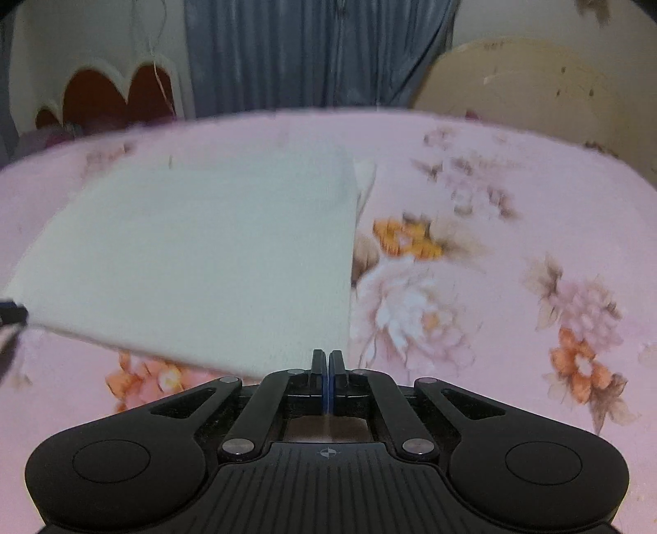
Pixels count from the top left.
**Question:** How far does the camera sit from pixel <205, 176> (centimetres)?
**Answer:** Approximately 34.7 centimetres.

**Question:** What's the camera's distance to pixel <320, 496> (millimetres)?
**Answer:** Looks like 44 millimetres.

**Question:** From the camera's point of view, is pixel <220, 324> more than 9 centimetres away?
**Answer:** Yes

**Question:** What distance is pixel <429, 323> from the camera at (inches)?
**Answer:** It's 8.3 inches away.

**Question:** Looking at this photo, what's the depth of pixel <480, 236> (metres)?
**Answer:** Depth: 0.279 metres.

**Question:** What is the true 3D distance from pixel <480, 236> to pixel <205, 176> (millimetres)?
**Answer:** I get 328 millimetres.

